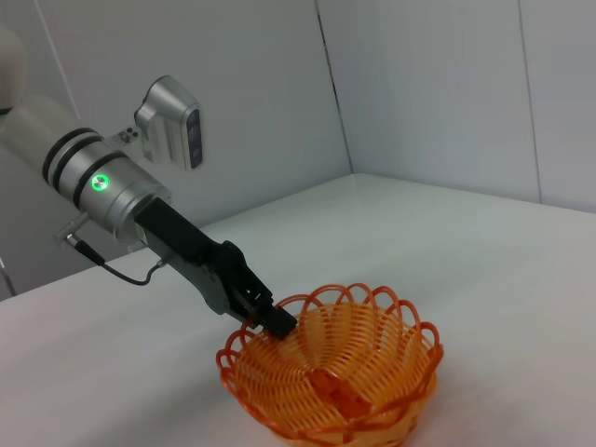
How much distance lies between pixel 264,380 and pixel 356,284, point to point?
1: 149 mm
2: 284 mm
3: 540 mm
Answer:
1: 149 mm
Tell me how far it is between pixel 405,403 and pixel 542,317.
1: 33 mm
2: 15 mm
3: 72 mm
4: 158 mm
Answer:
4: 158 mm
Between pixel 350,135 and pixel 477,151, what's the distance?
1: 164 mm
2: 278 mm
Answer:
2: 278 mm
Estimate how far from the lens pixel 405,403 is.
1: 568 mm
2: 304 mm
Answer:
2: 304 mm
Tell me the distance between the camera and pixel 350,135.
1: 918 mm
2: 1307 mm
Answer:
1: 918 mm
How much distance separates the camera from pixel 356,284?
1: 1770 mm
2: 946 mm
3: 506 mm
Answer:
3: 506 mm
How far away from the viewer does pixel 542,317 sit?
1: 407 mm
2: 1210 mm
3: 2087 mm
4: 702 mm
Answer:
1: 407 mm
Camera-wise, pixel 562,158 or pixel 477,151, which is closer?
1: pixel 477,151
2: pixel 562,158
Answer:
2: pixel 562,158
